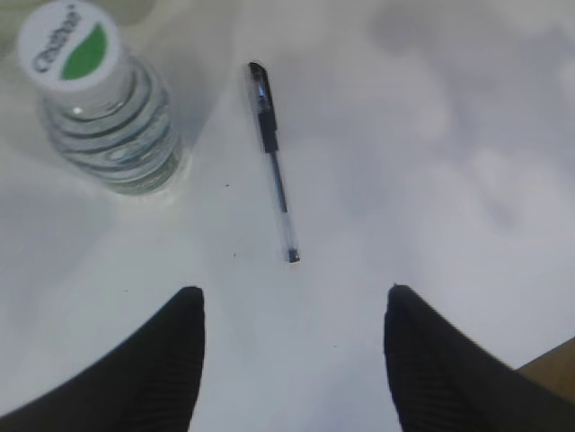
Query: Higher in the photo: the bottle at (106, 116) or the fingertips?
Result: the bottle at (106, 116)
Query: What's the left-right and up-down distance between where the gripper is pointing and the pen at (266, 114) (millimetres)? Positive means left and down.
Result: [+20, -14]
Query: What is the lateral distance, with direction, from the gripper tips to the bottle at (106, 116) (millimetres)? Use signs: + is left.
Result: +73
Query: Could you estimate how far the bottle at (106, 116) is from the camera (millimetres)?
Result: 173
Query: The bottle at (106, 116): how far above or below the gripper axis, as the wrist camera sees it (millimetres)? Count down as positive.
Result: -41
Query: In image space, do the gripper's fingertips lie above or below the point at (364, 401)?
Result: above
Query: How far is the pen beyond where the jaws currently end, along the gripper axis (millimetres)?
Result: 235
